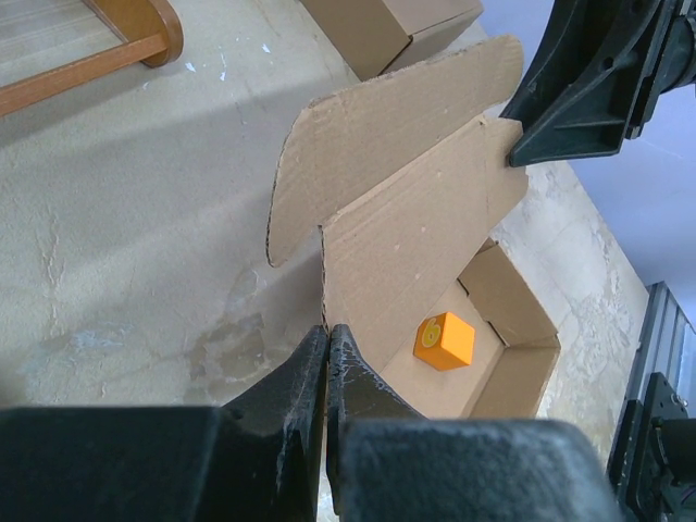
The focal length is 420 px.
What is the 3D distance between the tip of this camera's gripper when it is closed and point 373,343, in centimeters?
5.9

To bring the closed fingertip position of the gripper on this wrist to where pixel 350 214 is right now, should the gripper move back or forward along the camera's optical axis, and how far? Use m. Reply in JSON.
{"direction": "forward", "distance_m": 0.031}

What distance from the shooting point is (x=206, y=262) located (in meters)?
0.235

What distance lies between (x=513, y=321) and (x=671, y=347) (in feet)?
1.328

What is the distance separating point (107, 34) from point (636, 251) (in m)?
0.720

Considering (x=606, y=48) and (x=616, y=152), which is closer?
(x=606, y=48)

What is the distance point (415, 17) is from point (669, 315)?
578mm

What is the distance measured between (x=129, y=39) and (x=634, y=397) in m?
0.584

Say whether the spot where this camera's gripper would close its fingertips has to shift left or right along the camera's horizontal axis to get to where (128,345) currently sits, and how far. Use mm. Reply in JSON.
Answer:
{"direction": "left", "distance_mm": 98}

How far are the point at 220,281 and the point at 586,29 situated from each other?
0.298 meters

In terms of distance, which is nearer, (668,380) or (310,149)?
(310,149)

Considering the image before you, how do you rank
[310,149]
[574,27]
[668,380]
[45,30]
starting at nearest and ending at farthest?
[310,149], [45,30], [574,27], [668,380]

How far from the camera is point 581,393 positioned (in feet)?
1.378

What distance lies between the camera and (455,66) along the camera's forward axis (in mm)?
210

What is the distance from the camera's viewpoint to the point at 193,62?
27.7 cm

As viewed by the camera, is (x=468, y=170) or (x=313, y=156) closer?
(x=313, y=156)

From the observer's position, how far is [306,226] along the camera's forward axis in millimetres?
152

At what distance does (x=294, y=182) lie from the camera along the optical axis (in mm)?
139

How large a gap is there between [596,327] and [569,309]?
5.5cm

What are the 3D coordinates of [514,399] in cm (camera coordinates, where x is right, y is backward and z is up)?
(11.9, -31.0, -10.0)

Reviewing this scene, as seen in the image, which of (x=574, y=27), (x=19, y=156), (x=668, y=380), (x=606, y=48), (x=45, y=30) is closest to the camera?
(x=19, y=156)

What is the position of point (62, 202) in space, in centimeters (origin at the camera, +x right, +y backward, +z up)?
(-14.1, -20.2, 3.0)

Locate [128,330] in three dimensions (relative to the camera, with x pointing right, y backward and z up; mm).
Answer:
(-107, -200, -31)

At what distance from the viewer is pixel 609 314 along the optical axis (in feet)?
1.703

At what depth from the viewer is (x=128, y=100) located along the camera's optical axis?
24.0 cm

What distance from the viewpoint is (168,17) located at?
0.749 ft

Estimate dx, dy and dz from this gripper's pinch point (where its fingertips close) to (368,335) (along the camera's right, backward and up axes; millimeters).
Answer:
(15, -50, -8)
